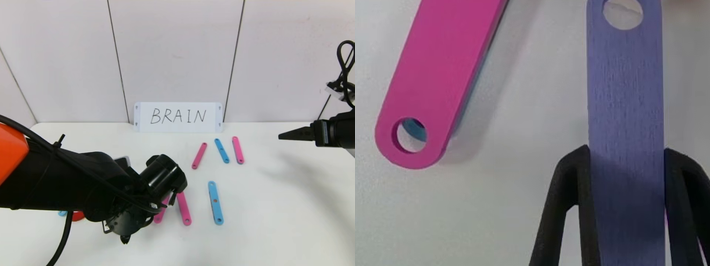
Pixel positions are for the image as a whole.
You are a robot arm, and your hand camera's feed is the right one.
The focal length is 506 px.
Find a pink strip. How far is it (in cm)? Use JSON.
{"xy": [453, 38], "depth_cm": 13.6}
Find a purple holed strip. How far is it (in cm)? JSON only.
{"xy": [626, 101], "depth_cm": 11.8}
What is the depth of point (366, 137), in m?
0.15
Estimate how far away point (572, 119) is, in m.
0.15
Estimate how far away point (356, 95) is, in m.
0.15
